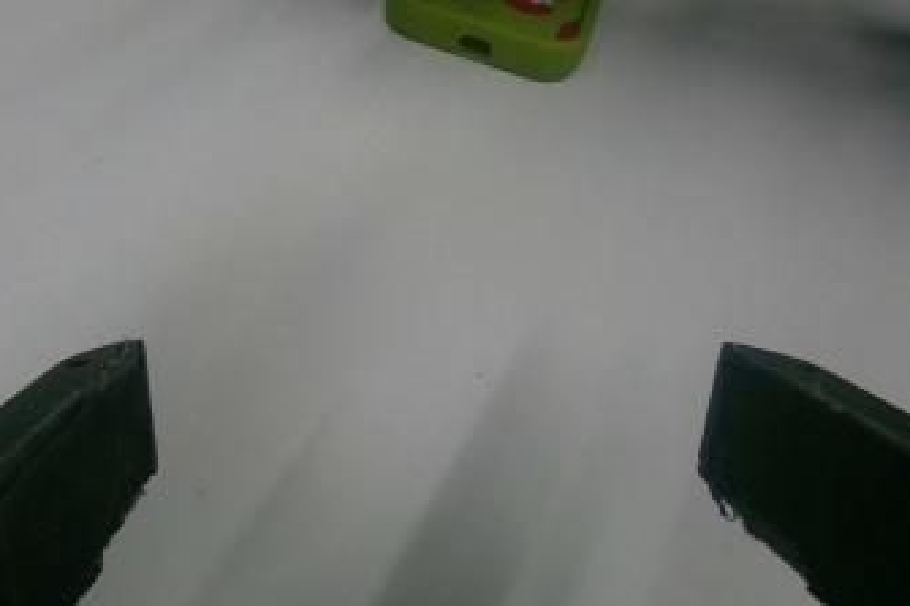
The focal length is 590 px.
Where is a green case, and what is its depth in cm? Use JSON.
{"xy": [495, 31], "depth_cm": 20.5}
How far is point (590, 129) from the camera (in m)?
0.202
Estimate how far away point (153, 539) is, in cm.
12.2
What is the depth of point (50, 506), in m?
0.064
